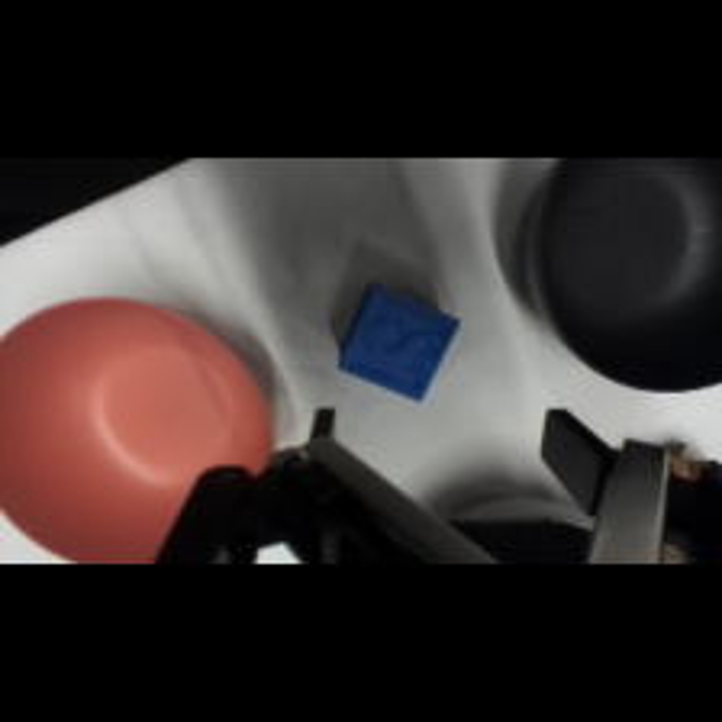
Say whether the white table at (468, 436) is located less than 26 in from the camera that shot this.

yes

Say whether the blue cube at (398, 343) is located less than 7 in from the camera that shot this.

no

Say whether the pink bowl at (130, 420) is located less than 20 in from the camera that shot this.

yes

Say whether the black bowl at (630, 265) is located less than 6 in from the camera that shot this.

no

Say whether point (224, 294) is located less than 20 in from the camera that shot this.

yes

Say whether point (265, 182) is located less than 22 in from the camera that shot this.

yes

